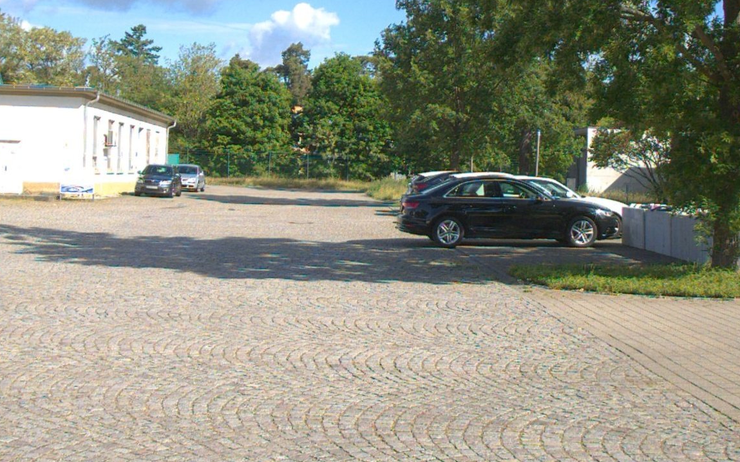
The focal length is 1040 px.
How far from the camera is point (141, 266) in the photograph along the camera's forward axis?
16.4 meters

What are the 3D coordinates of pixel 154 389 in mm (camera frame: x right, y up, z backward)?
(-1480, -1036, -7178)

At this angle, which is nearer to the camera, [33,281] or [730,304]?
[730,304]

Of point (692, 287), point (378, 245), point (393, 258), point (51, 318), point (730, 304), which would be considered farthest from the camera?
point (378, 245)

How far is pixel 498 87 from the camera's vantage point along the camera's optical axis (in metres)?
42.4

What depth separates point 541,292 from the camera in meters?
13.7

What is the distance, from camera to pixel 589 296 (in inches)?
520

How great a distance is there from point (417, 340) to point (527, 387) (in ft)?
6.97

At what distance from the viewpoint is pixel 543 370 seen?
8249 mm

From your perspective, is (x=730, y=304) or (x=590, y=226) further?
(x=590, y=226)

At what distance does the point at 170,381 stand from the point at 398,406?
1.73m

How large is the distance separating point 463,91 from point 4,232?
21897mm

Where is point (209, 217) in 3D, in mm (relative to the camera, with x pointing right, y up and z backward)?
(-4969, 391, -32152)

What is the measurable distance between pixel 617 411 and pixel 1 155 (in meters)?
37.9

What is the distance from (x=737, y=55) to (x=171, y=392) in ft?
34.2

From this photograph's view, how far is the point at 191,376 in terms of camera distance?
7585 millimetres

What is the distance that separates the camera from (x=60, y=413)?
21.0 ft

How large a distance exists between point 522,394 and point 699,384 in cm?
144

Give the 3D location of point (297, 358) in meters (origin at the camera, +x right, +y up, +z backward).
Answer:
(-0.59, -0.98, -8.46)

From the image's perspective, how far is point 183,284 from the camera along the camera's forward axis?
13580mm

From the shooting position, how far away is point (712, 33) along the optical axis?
49.5 feet

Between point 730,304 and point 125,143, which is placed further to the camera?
point 125,143

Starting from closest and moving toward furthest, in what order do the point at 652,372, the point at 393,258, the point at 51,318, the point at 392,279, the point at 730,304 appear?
the point at 652,372 → the point at 51,318 → the point at 730,304 → the point at 392,279 → the point at 393,258
